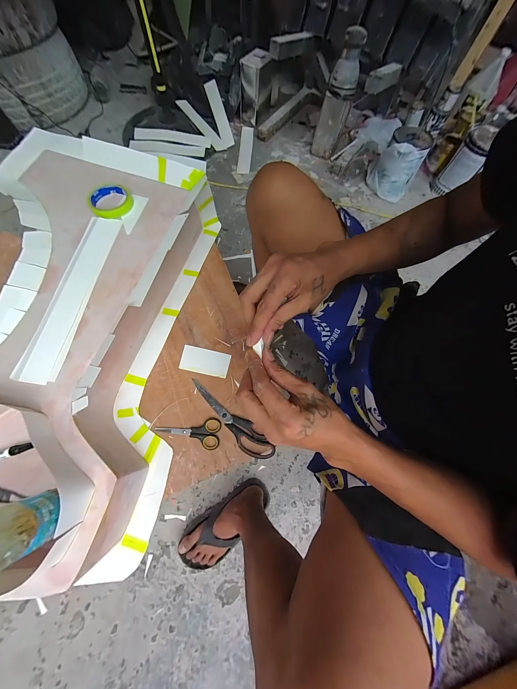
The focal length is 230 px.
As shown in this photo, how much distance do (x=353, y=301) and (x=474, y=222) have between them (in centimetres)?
18.7

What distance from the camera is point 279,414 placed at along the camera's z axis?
0.213 m

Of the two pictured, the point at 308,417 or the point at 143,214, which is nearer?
the point at 308,417

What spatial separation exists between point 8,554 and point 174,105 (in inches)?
68.16

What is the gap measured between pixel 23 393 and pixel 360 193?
141.9cm

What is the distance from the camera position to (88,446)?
14.60 inches

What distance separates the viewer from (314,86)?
124.1 centimetres

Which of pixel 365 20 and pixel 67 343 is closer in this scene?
pixel 67 343

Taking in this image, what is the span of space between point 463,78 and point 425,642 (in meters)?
2.054

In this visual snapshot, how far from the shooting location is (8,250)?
610 mm

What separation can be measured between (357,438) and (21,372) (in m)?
0.535

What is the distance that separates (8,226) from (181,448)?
50.02 inches

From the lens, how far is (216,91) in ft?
3.913

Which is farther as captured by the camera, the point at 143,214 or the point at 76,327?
the point at 143,214

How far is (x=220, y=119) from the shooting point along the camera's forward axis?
1.197 m

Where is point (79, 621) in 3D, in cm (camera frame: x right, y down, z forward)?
(-43.8, 67.9, 56.3)

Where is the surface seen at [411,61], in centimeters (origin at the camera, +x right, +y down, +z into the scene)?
(67.0, -123.5, 100.3)

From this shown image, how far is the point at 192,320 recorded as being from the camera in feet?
1.934

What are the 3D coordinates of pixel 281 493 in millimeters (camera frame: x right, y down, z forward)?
(67, 438, 672)

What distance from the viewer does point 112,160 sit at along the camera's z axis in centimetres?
56.4

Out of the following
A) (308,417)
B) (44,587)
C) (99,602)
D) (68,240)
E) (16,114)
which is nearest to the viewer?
(308,417)

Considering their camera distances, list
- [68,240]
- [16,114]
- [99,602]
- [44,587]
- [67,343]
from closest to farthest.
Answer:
[44,587] → [67,343] → [68,240] → [99,602] → [16,114]

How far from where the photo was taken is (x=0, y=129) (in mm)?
1033
